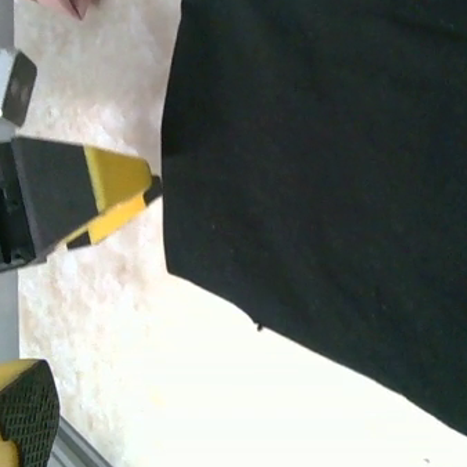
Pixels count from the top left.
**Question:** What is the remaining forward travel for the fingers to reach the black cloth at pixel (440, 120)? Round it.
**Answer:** 16 centimetres.

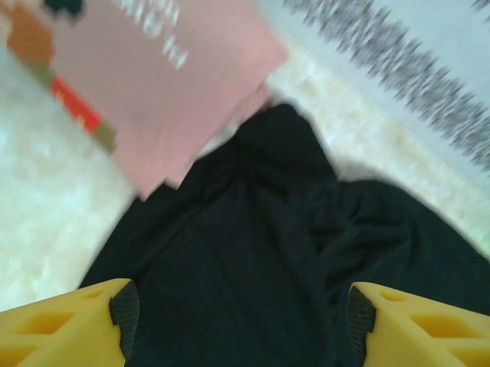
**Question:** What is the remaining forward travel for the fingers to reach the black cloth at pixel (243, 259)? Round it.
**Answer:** 16 centimetres.

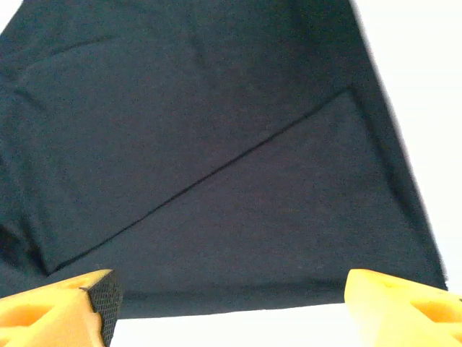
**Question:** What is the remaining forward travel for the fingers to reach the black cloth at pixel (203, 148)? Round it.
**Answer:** 14 centimetres.

